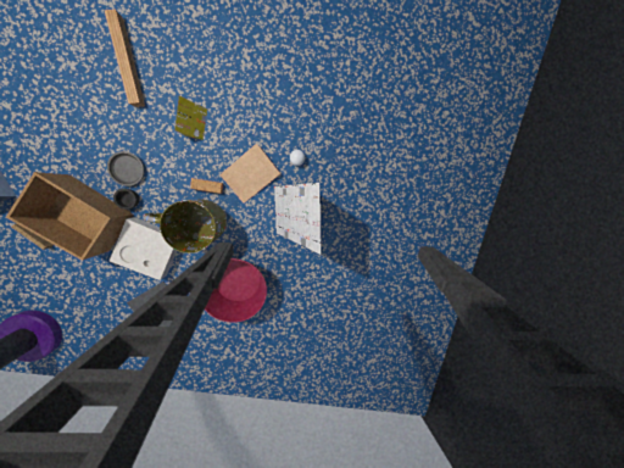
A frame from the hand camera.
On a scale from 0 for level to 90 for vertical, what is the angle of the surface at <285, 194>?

72°

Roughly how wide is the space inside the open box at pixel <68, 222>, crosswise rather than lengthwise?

74 mm

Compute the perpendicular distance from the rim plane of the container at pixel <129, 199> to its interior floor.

13 mm

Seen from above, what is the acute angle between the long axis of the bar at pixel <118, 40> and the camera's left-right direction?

81°

